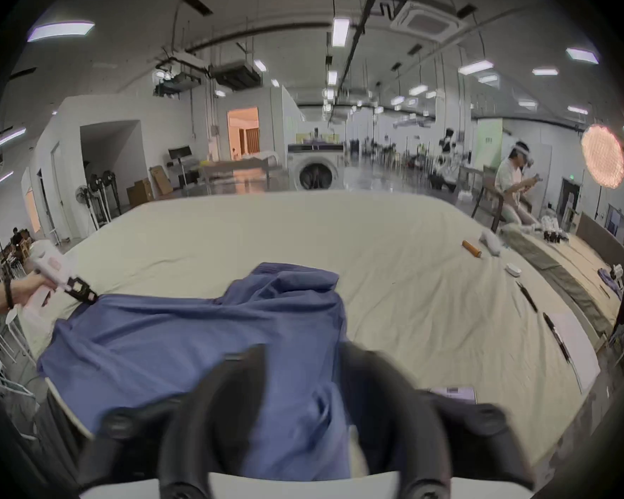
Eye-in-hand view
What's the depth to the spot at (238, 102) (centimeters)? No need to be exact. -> 543 cm, roughly.
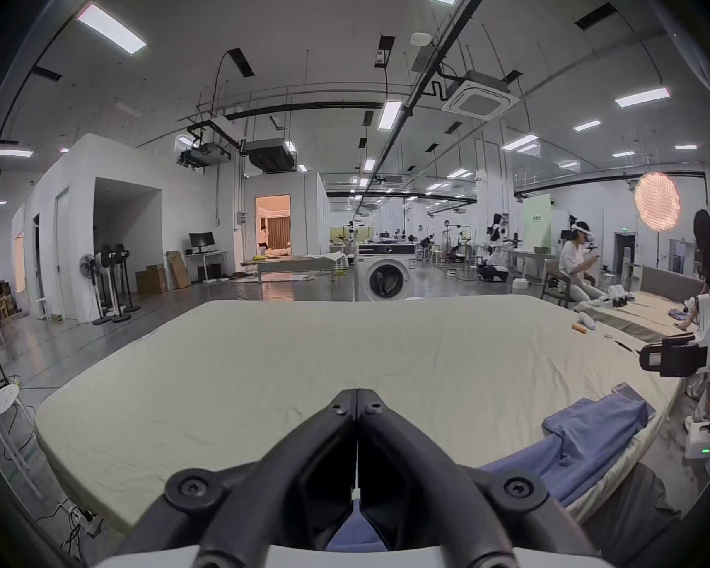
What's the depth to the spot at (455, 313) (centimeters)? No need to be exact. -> 99 cm, roughly.
